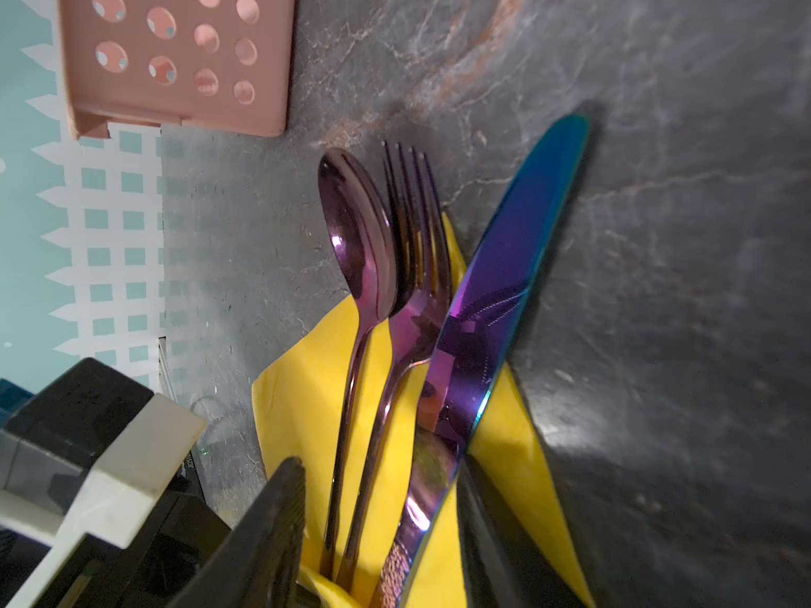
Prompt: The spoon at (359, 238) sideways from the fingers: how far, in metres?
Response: 0.005 m left to line up with the spoon at (359, 238).

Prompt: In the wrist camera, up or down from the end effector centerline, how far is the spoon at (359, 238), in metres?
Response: Target offset 0.052 m up.

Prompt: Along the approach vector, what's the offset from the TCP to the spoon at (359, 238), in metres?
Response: Roughly 0.036 m.

